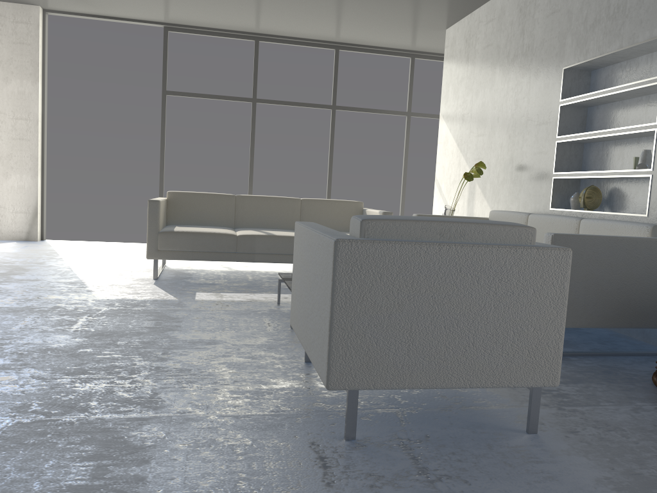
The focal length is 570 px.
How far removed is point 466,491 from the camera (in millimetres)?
1419

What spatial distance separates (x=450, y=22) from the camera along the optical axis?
576 cm

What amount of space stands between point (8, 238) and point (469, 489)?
242 inches

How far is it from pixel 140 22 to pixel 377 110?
2895 mm

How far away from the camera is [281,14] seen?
5822mm

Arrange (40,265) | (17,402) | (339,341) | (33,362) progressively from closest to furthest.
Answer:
1. (339,341)
2. (17,402)
3. (33,362)
4. (40,265)

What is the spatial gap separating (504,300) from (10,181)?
5.99m

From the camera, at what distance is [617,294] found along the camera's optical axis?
2698 mm

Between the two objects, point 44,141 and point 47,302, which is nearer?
point 47,302

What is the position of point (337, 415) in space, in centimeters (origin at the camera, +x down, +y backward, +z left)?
(55, -186, -3)

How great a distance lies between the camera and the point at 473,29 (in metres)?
5.39

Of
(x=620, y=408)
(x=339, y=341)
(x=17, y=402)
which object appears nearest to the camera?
(x=339, y=341)

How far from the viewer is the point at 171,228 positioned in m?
4.36

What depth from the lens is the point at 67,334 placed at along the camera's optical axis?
2.63m

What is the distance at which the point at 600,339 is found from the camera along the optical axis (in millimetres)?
3139

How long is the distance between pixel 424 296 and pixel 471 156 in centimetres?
395

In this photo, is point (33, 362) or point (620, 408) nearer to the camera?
point (620, 408)

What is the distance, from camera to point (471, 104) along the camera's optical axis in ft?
17.6

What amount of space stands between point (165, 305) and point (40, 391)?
57.1 inches

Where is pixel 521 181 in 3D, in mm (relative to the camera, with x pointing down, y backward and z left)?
(-509, -4447, -1507)

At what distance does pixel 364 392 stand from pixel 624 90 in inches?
99.1

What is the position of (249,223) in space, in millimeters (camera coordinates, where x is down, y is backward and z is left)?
(-197, -4910, 684)

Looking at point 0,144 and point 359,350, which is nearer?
point 359,350
